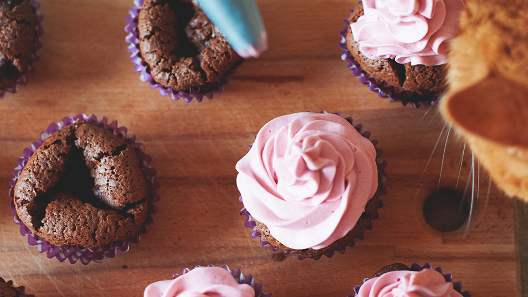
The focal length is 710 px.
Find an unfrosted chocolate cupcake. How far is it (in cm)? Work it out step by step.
Position in the image: (84, 187)
Edges: (15, 190), (148, 187)
Size in pixels = √((148 - 15)² + (190 - 187)²) = 133 px
Actual size ≈ 6.2 cm
Distance from the camera = focal length · actual size / size in pixels = 710 · 6.2 / 133 = 33.1 cm
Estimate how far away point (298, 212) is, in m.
0.316
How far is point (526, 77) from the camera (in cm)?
24.7
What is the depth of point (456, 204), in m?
0.363
